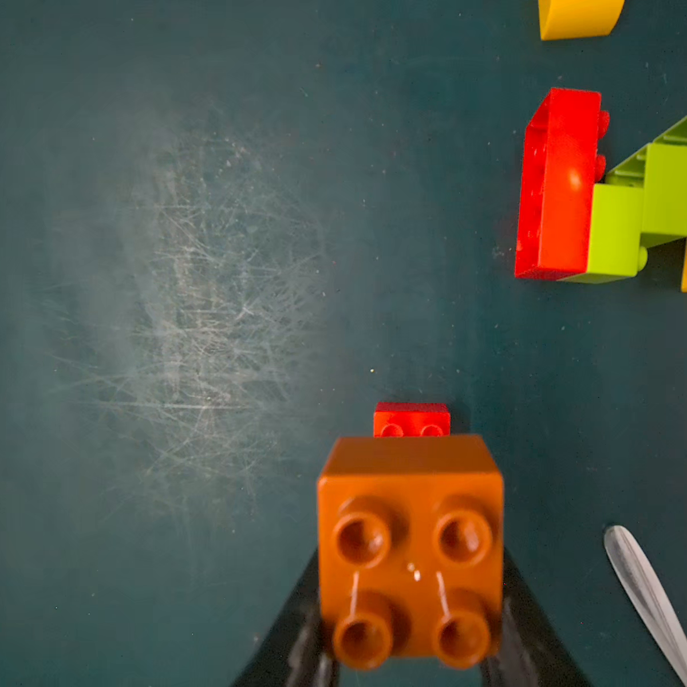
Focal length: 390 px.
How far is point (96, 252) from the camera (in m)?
0.175
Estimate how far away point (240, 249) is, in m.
0.177
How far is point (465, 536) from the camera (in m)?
0.067
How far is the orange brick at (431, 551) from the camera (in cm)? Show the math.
Real size ≈ 3.2 cm
Edge pixels: (319, 552), (503, 551)
Size in pixels = √((503 - 319)² + (552 - 551)²) = 184 px
Distance = focal length · real size / size in pixels = 390 · 3.2 / 184 = 6.8 cm
